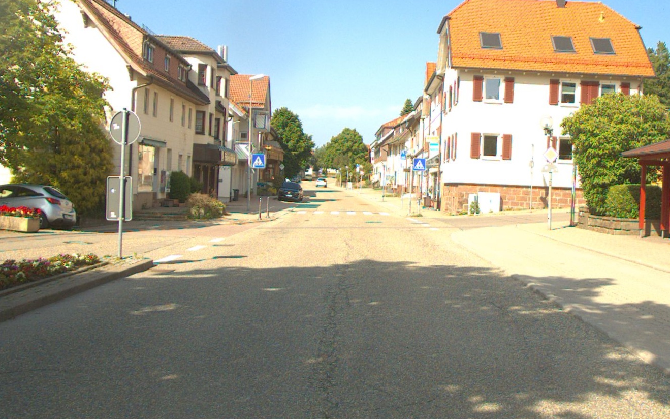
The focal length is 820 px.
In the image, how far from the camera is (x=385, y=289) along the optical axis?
12.5 metres

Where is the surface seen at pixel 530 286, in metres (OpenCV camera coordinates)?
(3.08, 1.15, 12.76)

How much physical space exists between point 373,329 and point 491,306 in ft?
7.73

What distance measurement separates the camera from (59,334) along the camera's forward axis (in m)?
8.51

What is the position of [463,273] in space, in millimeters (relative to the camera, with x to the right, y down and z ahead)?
(2309, 1090, 14640)

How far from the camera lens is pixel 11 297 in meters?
10.3

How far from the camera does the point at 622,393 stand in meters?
6.23

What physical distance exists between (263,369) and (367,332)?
2048 millimetres

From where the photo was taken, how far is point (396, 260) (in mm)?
17099

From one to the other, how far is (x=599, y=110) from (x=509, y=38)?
1733 cm

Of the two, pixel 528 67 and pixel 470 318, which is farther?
pixel 528 67

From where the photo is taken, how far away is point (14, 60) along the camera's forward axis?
31615mm

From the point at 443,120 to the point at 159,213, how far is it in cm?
2105

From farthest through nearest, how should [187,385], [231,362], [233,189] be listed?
[233,189], [231,362], [187,385]

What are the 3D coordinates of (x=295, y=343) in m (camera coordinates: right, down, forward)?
(-0.38, 1.26, 8.15)

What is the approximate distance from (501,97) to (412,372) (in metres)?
37.2

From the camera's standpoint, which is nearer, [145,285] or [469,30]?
[145,285]

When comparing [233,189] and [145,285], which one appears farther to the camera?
[233,189]

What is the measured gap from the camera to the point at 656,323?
940 centimetres

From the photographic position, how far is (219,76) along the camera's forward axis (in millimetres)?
55604

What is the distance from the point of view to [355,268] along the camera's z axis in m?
15.4

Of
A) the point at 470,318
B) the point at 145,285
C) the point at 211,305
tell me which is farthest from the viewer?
the point at 145,285

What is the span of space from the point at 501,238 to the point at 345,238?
4.53 m
